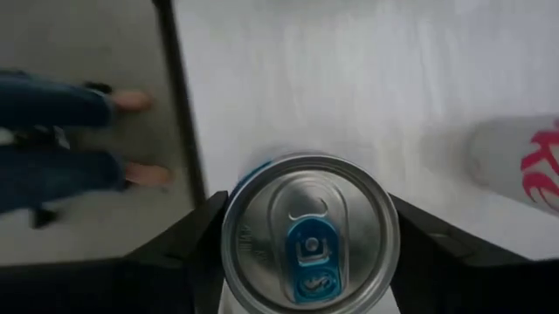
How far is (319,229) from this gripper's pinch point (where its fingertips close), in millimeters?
28

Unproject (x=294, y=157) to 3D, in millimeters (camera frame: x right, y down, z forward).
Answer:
(5, 0, 85)

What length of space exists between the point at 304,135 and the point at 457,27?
15.7 centimetres

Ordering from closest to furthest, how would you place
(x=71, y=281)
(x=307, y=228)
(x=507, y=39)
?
(x=71, y=281) → (x=307, y=228) → (x=507, y=39)

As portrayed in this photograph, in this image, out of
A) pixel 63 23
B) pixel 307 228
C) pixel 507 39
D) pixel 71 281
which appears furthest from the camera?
pixel 63 23

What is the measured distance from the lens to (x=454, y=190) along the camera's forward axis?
244 millimetres

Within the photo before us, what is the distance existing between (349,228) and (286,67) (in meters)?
0.201

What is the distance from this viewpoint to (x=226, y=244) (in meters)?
0.083

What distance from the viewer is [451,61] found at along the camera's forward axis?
0.237m

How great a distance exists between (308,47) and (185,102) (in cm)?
12.8

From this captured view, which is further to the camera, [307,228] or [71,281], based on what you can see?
[307,228]

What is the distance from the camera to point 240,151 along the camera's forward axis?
0.883 ft

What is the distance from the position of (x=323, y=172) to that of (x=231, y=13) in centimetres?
22.9

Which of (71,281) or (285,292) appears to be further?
(285,292)

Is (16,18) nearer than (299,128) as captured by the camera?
No

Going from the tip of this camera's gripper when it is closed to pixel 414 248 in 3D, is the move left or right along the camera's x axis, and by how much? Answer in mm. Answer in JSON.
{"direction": "right", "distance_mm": 29}

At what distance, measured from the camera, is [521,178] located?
171 mm

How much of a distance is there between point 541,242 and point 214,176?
29.3 cm

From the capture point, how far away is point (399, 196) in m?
0.251

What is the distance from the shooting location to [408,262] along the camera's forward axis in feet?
0.280

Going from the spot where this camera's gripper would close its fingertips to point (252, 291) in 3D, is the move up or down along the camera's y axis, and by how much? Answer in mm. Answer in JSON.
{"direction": "down", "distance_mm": 21}

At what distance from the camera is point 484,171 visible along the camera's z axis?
8.32 inches

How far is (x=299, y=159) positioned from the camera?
0.085m

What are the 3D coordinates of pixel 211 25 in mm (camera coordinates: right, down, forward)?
(-63, -123, 263)

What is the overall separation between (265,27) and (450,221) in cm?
23.9

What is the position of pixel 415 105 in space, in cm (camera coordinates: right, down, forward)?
(11.9, -4.4, 24.4)

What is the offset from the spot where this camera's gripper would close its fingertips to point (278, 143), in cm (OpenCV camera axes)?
(-1.1, -3.1, 15.4)
